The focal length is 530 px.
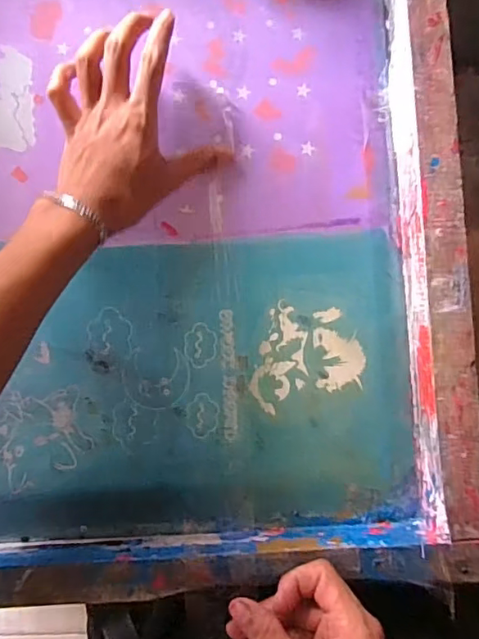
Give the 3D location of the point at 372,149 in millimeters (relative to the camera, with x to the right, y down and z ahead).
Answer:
(102, -133, 421)

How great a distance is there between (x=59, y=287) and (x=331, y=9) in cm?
30.8

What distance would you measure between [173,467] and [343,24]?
14.79 inches

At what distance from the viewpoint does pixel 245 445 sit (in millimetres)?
408

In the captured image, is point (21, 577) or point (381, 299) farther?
point (381, 299)

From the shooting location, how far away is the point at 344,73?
1.392 feet

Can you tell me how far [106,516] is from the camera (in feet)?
1.33

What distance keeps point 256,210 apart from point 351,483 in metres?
0.22

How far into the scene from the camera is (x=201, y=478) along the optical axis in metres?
0.41

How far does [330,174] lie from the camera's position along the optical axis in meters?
0.42

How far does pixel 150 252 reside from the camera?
0.41 metres

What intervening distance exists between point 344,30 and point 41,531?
461mm

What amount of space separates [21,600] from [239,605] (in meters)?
0.15

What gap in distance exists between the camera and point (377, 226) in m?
0.42

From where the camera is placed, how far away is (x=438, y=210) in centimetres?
38.1

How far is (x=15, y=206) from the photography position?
1.324 ft

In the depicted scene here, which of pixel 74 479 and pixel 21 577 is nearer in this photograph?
pixel 21 577

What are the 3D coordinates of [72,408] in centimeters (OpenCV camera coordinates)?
(-13.1, 6.9, 40.2)

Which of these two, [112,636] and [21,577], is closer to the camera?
[21,577]

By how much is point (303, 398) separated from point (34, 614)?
87.2cm

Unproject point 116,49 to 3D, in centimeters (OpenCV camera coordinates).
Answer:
(-8.9, -19.1, 37.0)
